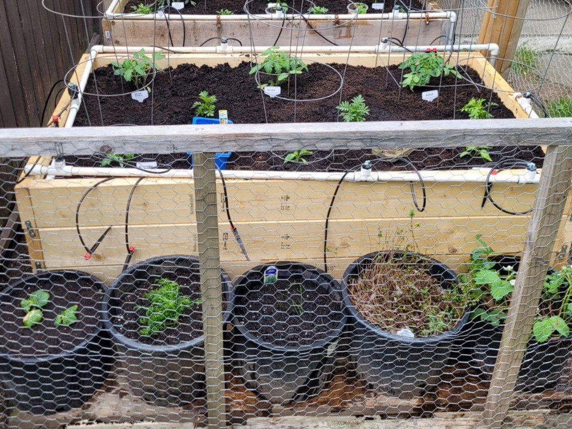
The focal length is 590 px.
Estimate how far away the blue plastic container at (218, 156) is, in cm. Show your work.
Opposite edges: (218, 118), (218, 169)
Real size ≈ 21.4 cm
Size in pixels = 169 - 118 = 51 px
Distance = focal length * real size / size in pixels = 590 * 21.4 / 51 = 247.6 cm
